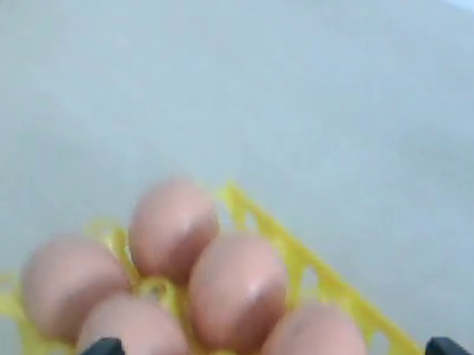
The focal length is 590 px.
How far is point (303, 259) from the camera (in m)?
0.304
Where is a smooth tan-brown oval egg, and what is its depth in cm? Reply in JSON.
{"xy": [73, 272], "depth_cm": 24.0}
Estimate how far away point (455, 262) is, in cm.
33.9
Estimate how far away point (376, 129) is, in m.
0.425
